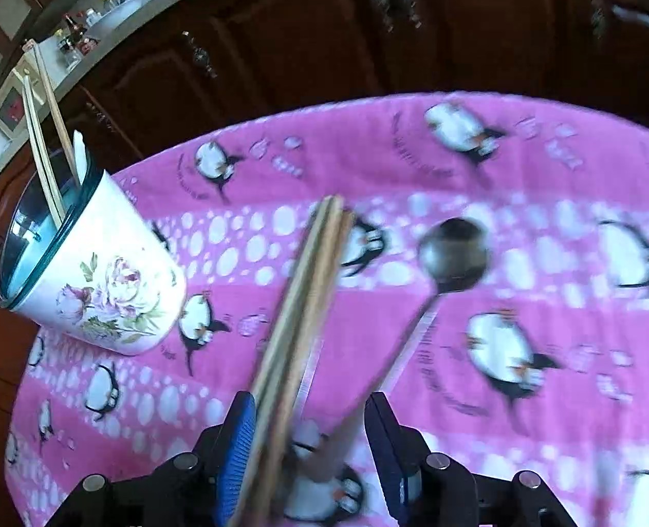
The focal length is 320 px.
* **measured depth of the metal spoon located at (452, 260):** 17.1 centimeters
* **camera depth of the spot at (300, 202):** 22.9 centimeters
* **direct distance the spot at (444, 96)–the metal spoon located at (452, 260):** 11.6 centimeters
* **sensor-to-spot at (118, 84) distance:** 62.5 centimeters
